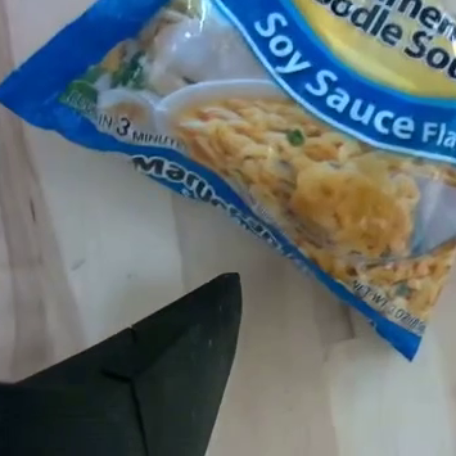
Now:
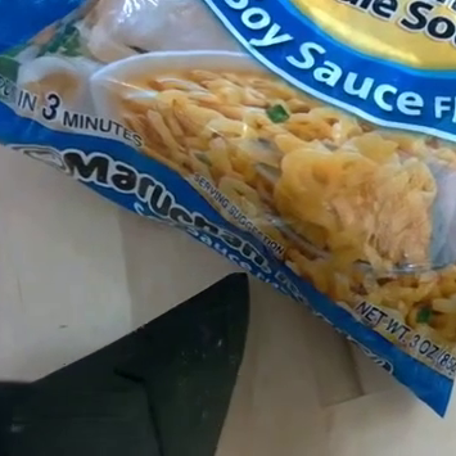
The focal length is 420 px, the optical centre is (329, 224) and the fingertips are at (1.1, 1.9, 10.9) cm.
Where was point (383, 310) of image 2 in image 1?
[369, 286]
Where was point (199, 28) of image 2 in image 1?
[235, 57]
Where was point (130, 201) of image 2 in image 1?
[179, 187]
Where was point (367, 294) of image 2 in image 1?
[358, 275]
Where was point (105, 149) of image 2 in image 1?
[162, 154]
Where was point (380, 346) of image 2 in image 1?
[366, 311]
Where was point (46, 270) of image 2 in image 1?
[118, 234]
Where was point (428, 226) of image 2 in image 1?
[410, 226]
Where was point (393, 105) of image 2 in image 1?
[389, 129]
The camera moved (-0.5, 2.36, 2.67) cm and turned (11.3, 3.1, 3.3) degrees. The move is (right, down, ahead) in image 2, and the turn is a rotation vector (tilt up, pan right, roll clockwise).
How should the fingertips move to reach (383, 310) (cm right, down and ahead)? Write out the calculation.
Same point in image 1: (369, 286)
Lens distortion: small
Corrected for the turn = (369, 286) rotated by (-11.3, -3.1, -3.3) degrees = (354, 372)
Parallax in y = 372 - 310 = 62 px
Pixels from centre = 372 - 224 = 148 px
Depth = (focal length * move down - pixels from centre * move ahead) / parallax = (420 * 2.36 - 148 * 2.67) / 62 = (991.2 - 395.16) / 62 = 596.04 / 62 = 9.6 cm
Right of the camera = (x - centre x) * depth / focal length = (383 - 329) * 9.6 / 420 = 1.2 cm
Down from the camera = (y - centre y) * depth / focal length = (310 - 224) * 9.6 / 420 = 2.0 cm
Offset = (right, down, depth) - fingertips = (1.2, 2.0, 9.6) - (1.1, 1.9, 10.9) = (0.1, 0.1, -1.3) cm
Between the fingers? yes
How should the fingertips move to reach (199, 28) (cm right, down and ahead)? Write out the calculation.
Same point in image 1: (235, 57)
Lens distortion: small
Corrected for the turn = (235, 57) rotated by (-11.3, -3.1, -3.3) degrees = (210, 151)
Parallax in y = 151 - 28 = 123 px
Pixels from centre = 151 - 224 = -73 px
Depth = (focal length * move down - pixels from centre * move ahead) / parallax = (420 * 2.36 - (-73) * 2.67) / 123 = (991.2 - (-194.91)) / 123 = 1186.11 / 123 = 9.6 cm
Right of the camera = (x - centre x) * depth / focal length = (199 - 329) * 9.6 / 420 = -3.0 cm
Down from the camera = (y - centre y) * depth / focal length = (28 - 224) * 9.6 / 420 = -4.5 cm
Offset = (right, down, depth) - fingertips = (-3.0, -4.5, 9.6) - (1.1, 1.9, 10.9) = (-4.1, -6.4, -1.3) cm
Between the fingers? no
